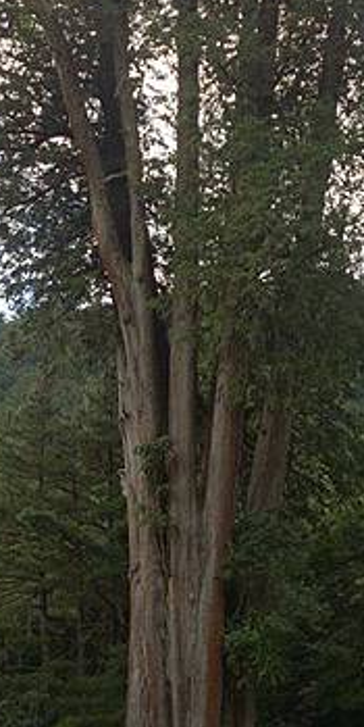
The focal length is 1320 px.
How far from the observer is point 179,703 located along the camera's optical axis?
2106cm

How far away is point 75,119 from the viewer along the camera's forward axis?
23565mm

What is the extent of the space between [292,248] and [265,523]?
526cm

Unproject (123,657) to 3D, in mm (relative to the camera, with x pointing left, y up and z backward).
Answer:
(1250, -6311, -28741)

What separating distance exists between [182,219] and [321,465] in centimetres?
799

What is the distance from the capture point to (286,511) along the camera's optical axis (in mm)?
24174

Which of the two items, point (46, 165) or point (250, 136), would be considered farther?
point (46, 165)

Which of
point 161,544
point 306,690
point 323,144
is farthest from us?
point 306,690

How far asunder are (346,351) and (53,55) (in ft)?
26.7

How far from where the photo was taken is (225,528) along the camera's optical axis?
21.6 m

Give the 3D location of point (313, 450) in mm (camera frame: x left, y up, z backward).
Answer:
(-2511, -1671, -25269)

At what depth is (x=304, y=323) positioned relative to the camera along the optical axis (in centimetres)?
1914

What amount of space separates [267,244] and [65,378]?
13.4 meters

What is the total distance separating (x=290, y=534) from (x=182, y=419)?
2635mm

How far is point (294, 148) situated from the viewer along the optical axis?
18.7 metres

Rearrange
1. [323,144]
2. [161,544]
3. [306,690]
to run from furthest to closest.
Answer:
[306,690] → [161,544] → [323,144]

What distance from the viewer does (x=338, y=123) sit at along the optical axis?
66.0ft

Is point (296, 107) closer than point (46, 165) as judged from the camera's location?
Yes

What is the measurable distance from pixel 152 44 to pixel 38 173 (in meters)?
4.46

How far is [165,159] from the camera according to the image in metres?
23.1

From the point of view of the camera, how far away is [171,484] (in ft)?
72.8

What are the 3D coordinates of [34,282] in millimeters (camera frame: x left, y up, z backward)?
(2854, 1570, -25488)

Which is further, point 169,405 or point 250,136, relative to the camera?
point 169,405
